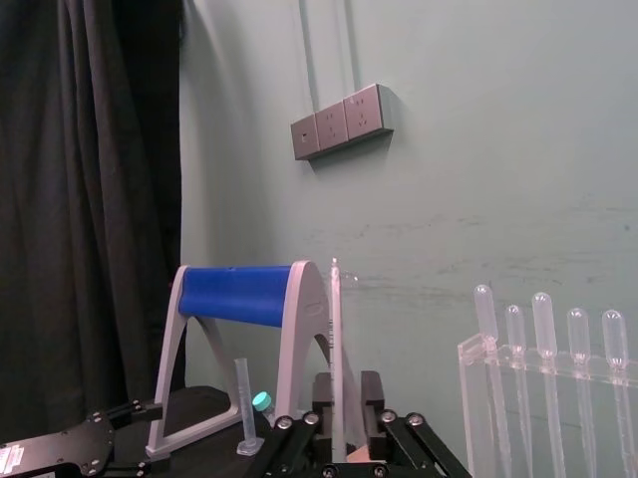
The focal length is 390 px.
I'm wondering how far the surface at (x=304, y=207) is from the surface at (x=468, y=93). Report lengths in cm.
~46.1 cm
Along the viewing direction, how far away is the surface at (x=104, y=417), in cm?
The camera is 41.8 cm from the surface at (x=104, y=417).
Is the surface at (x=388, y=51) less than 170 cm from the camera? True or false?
true
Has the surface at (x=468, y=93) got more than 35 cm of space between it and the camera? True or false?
true
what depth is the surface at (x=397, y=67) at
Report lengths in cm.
I'd say 74.1 cm.
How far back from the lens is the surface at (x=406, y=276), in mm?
It's 773 mm away.
